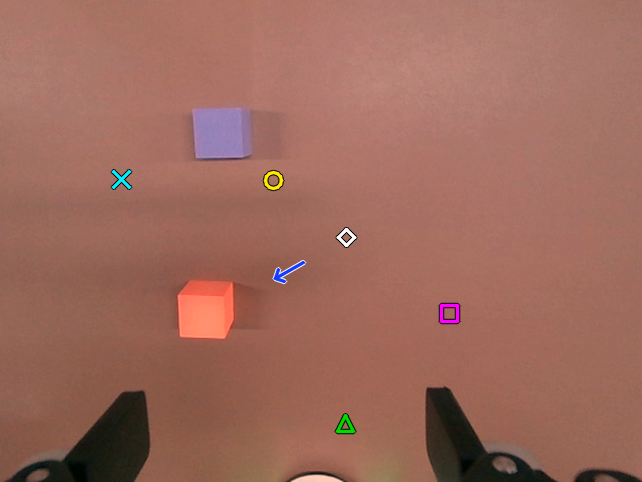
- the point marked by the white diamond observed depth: 65 centimetres.
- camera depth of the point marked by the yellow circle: 64 centimetres.
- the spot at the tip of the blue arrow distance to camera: 67 centimetres.
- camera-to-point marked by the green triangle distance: 73 centimetres.
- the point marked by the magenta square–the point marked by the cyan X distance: 50 centimetres.
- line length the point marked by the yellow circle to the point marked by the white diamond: 13 centimetres.
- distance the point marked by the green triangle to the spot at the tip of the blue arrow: 25 centimetres.
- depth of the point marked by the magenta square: 68 centimetres.
